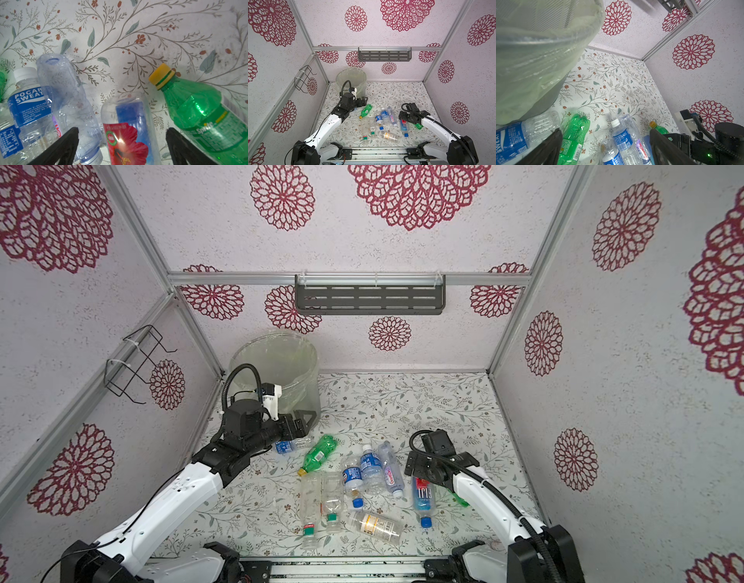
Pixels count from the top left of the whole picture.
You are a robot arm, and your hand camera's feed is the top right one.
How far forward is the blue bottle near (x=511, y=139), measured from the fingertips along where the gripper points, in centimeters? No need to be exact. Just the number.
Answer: 5
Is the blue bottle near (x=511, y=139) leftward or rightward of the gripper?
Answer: left
